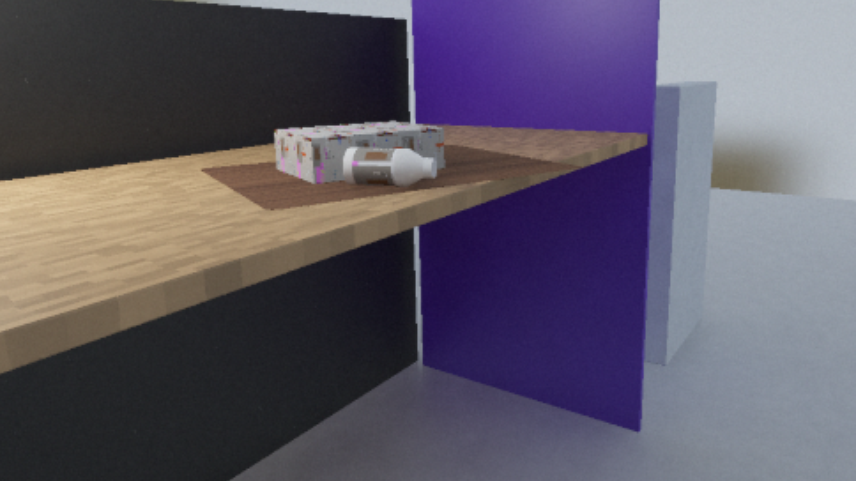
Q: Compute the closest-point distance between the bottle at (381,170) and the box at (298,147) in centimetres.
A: Approximately 1.9 cm
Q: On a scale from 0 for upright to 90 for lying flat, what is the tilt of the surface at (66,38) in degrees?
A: Approximately 0°
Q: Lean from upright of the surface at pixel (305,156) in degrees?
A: Approximately 0°
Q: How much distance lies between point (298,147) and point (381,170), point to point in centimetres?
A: Approximately 18.0 cm
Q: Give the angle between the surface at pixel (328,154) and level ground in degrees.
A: Approximately 90°
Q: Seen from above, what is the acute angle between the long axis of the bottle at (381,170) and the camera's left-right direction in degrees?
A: Approximately 17°
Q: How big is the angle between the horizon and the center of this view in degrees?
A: Approximately 16°
